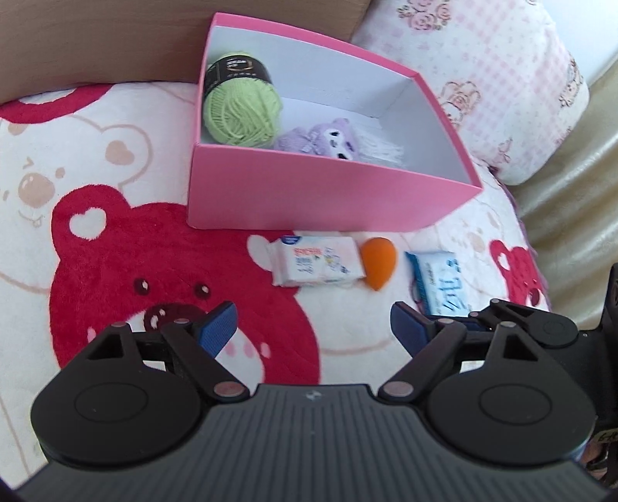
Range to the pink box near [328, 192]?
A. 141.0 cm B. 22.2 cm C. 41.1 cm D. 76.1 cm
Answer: B.
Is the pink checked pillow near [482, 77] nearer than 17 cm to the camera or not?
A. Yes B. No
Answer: B.
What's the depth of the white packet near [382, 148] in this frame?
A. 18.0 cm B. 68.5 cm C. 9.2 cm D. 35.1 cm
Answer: D.
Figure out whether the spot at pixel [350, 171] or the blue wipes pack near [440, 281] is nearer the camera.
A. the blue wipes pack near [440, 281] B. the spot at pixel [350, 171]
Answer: B.
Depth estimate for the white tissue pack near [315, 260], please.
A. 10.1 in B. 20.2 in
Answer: A.
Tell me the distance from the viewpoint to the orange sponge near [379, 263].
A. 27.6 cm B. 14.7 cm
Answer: A.
